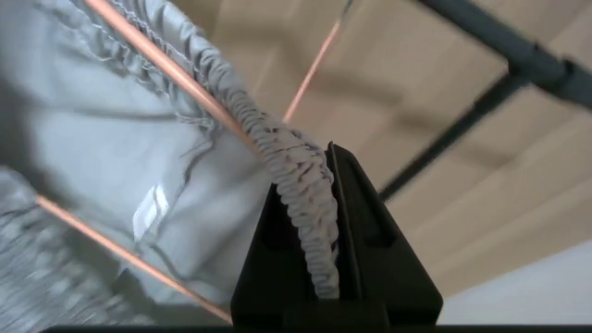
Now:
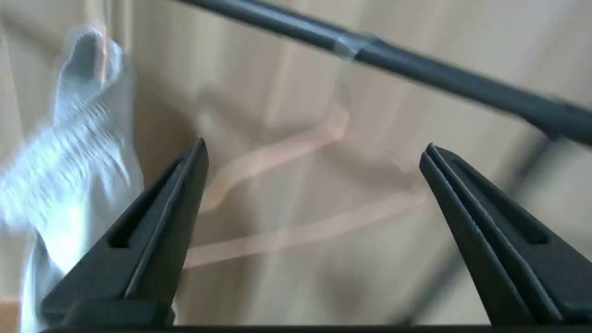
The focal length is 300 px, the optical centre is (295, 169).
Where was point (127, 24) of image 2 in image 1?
out of view
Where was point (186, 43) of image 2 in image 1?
out of view
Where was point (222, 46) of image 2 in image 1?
out of view
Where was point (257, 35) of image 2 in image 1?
out of view
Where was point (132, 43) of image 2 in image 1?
out of view
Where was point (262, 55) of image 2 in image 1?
out of view
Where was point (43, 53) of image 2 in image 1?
out of view
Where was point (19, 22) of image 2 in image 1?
out of view
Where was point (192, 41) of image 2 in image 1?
out of view
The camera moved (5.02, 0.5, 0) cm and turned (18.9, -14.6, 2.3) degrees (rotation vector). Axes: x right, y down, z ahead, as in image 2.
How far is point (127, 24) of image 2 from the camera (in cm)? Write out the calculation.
In image 1: out of view, so can't triangulate
Depth: about 48.6 cm
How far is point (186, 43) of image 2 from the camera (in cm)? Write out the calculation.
In image 1: out of view, so can't triangulate
Depth: about 48.6 cm
